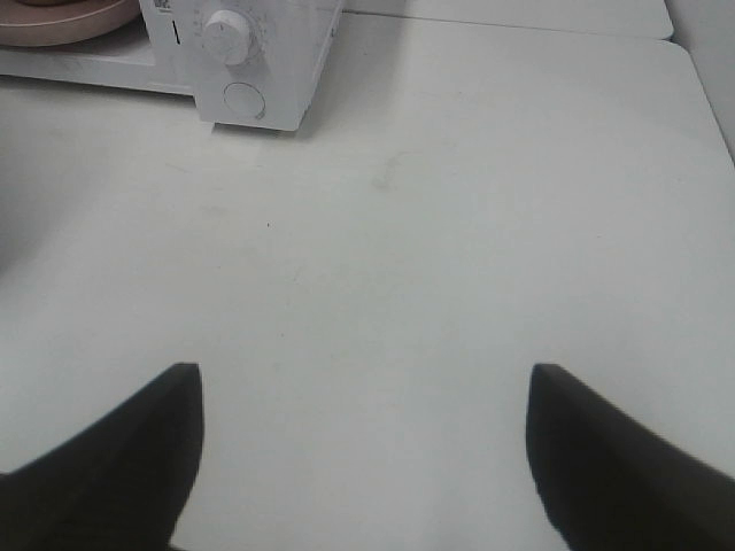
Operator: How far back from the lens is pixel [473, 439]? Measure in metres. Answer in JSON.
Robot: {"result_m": 0.355}
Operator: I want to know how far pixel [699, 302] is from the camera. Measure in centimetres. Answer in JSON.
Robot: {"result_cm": 42.7}
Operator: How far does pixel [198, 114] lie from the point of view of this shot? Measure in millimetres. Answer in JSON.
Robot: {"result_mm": 557}
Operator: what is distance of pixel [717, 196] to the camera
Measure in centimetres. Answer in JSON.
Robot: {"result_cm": 50.0}
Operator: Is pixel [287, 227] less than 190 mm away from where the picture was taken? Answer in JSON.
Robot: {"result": false}
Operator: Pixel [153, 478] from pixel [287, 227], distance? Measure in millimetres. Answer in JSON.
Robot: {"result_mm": 379}
